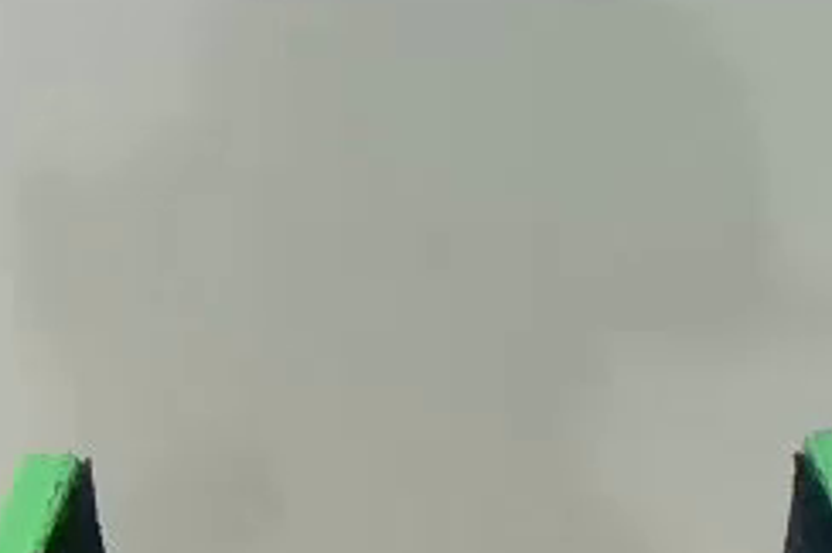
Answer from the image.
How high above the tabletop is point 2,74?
0 in.
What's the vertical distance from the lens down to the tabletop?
10 in.
